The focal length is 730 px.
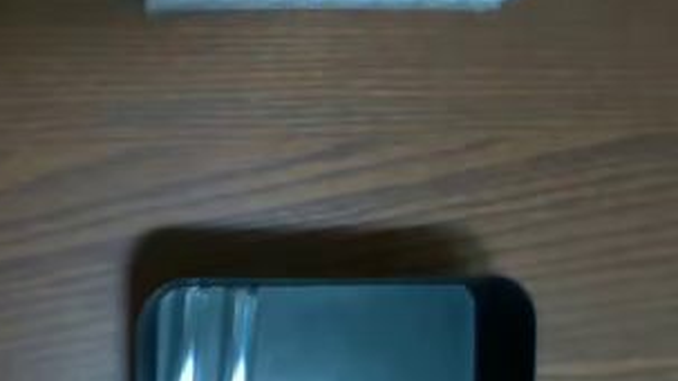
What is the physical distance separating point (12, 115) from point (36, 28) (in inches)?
1.69

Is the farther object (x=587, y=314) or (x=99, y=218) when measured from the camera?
(x=587, y=314)

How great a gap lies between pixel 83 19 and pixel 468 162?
206 mm

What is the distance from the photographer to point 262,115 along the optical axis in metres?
0.356

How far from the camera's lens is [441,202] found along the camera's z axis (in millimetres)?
383

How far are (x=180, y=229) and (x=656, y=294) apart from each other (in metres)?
0.260

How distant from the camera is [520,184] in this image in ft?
1.300

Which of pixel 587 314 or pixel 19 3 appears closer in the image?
pixel 19 3

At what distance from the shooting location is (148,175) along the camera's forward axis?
34.0 centimetres

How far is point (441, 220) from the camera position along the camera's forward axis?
0.383 m

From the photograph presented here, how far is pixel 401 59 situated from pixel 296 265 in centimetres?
11.8

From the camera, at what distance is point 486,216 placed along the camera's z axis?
39.1 cm

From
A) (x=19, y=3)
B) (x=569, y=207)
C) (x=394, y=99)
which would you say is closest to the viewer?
(x=19, y=3)

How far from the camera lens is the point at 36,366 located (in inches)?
12.73

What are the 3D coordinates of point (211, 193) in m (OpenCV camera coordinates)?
(-0.063, 0.002, 0.348)

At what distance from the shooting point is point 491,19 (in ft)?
1.284

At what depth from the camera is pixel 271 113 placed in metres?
0.358

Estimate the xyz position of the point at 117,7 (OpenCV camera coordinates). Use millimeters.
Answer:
(-106, -87, 335)

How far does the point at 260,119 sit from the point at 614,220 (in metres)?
0.199

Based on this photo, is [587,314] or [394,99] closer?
[394,99]

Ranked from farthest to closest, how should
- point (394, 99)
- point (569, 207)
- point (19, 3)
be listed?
point (569, 207)
point (394, 99)
point (19, 3)

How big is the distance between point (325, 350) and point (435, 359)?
2.27 inches

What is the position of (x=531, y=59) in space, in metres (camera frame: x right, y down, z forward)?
(0.099, -0.069, 0.398)
